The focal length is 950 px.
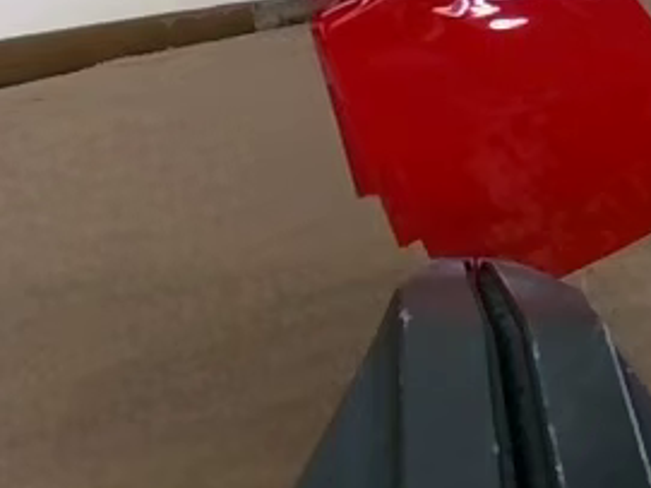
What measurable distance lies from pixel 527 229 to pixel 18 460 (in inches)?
2.47

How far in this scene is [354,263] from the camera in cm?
11.2

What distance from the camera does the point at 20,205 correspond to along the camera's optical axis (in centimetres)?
11.8

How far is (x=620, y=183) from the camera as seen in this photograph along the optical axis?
0.119 metres

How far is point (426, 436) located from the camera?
64mm

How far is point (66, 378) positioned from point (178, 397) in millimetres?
13

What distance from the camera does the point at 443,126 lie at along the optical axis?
125 mm

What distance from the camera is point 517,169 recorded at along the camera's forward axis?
4.75 inches

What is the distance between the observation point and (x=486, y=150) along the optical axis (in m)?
0.123

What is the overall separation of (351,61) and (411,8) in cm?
1.4

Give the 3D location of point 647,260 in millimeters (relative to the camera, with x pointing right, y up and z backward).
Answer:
(39, -2, -112)

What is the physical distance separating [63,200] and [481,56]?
6.0cm

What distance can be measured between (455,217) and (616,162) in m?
0.024

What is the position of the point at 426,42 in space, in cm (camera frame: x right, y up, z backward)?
(1.5, 2.9, -13.5)

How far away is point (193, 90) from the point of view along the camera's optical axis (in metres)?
0.129

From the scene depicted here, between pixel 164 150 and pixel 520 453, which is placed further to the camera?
pixel 164 150

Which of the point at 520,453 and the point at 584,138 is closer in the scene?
the point at 520,453

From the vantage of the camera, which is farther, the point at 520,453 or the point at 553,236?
the point at 553,236

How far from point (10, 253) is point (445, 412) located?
67mm

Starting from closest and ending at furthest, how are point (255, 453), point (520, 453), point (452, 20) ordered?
1. point (520, 453)
2. point (255, 453)
3. point (452, 20)

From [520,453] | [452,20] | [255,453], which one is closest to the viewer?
[520,453]

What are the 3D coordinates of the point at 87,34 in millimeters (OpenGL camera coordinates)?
(-33, 29, -136)

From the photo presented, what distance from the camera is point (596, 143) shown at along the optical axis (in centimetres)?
12.3
